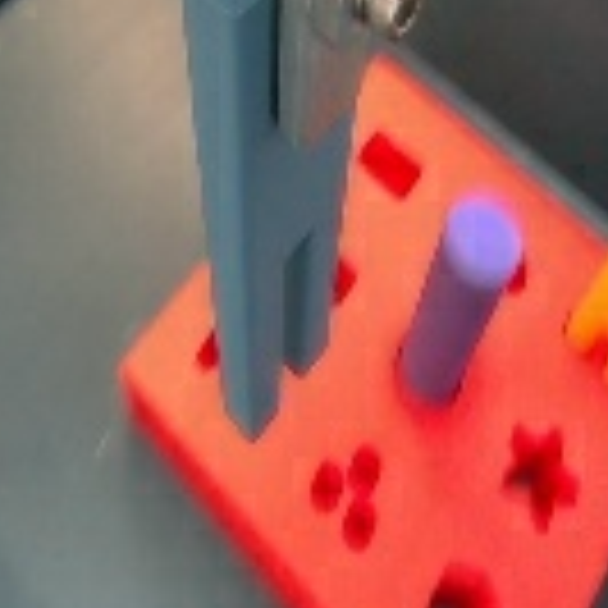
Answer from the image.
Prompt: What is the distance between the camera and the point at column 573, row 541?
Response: 36.8cm

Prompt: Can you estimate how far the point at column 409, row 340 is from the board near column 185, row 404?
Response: 11.7cm

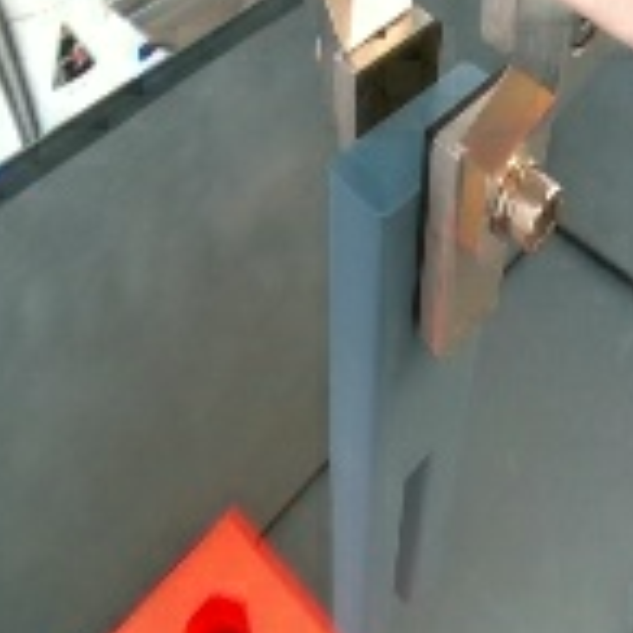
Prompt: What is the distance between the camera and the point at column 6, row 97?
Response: 55.9cm

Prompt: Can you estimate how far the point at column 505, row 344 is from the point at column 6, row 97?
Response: 41.3cm

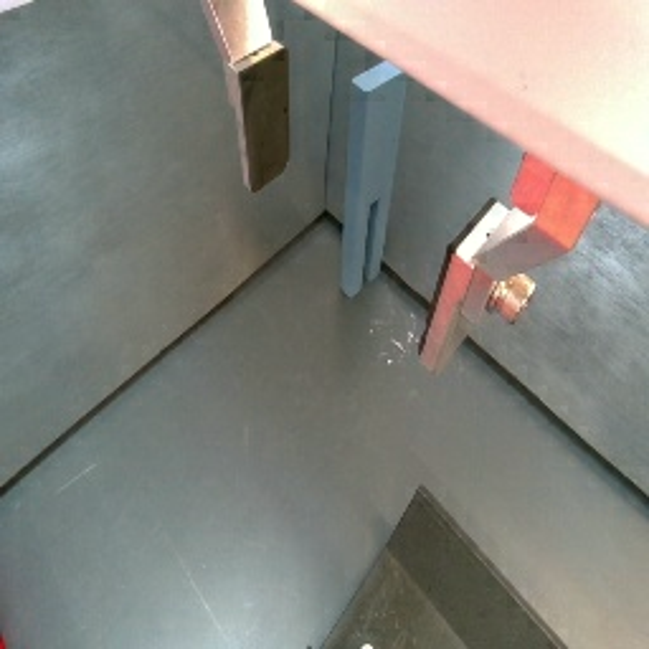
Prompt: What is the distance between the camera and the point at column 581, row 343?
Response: 29.5cm

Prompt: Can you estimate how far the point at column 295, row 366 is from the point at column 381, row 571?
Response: 13.7cm

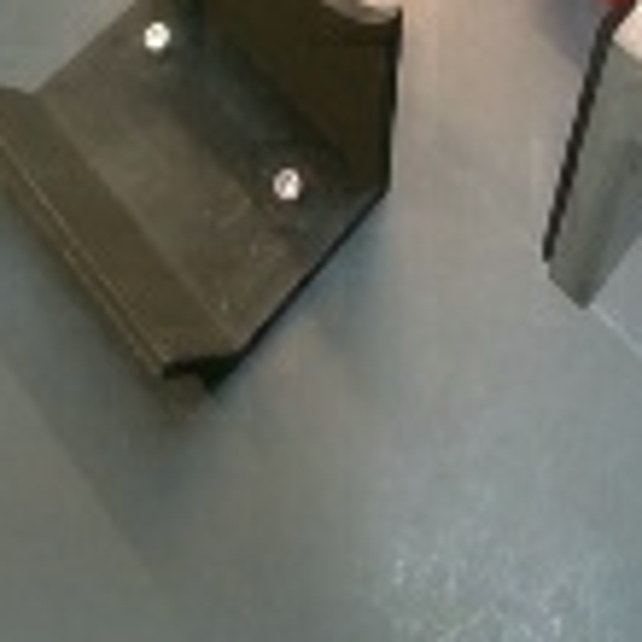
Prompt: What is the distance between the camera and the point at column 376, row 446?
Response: 30.6cm

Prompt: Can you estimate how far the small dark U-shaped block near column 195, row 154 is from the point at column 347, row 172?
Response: 5.7cm

